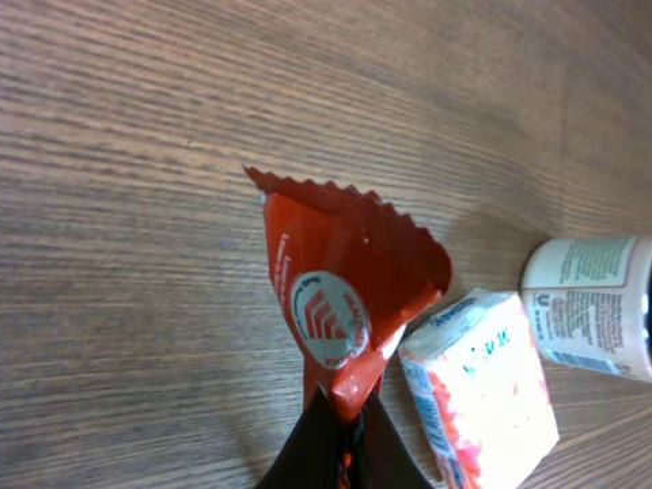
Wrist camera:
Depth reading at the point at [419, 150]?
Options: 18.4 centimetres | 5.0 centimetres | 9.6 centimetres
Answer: 18.4 centimetres
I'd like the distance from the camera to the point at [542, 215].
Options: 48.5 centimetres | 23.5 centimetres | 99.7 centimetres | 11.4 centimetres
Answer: 23.5 centimetres
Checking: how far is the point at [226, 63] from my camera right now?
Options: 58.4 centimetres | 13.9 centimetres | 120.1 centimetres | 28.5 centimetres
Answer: 13.9 centimetres
